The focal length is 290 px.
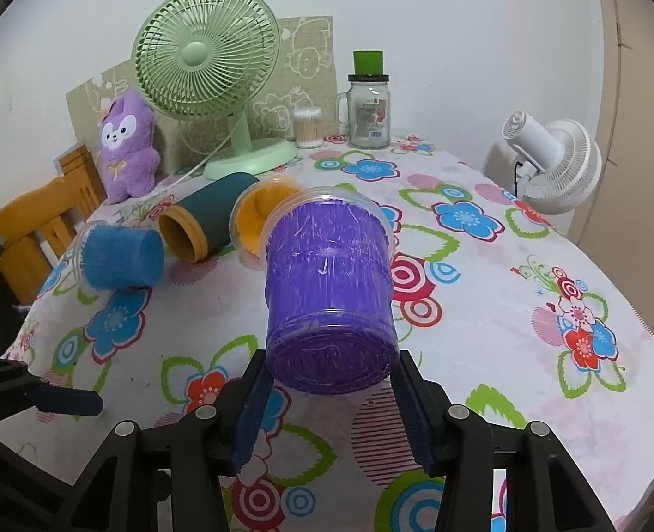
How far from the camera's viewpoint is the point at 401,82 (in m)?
0.54

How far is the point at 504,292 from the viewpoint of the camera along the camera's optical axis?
0.20 metres

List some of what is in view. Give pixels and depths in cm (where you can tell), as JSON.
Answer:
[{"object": "glass jar", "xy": [369, 107]}, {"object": "purple cup", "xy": [330, 292], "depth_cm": 9.8}, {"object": "purple plush", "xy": [127, 144], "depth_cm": 39.6}, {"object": "white fan", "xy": [556, 163], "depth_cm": 50.2}, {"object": "green fan", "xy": [205, 57], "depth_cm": 26.8}]

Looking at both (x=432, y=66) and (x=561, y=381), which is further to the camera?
(x=432, y=66)

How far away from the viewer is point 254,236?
0.24 m

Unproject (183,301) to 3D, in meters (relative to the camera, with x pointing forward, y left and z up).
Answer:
(0.221, 0.124, -0.029)

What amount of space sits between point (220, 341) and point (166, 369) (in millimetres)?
47

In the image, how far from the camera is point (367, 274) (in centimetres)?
10.8

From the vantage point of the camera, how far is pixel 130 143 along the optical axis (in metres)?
0.40

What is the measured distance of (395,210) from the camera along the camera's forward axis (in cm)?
30.4

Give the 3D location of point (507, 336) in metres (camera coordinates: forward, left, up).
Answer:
(0.166, -0.127, -0.048)

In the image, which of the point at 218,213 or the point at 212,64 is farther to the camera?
the point at 212,64

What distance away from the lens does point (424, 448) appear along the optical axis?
65 mm

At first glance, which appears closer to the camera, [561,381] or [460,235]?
[561,381]

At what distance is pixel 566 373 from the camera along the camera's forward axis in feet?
0.44

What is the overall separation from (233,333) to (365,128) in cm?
41.6

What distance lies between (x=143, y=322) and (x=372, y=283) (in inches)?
8.07

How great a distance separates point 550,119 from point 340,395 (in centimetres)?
105.3
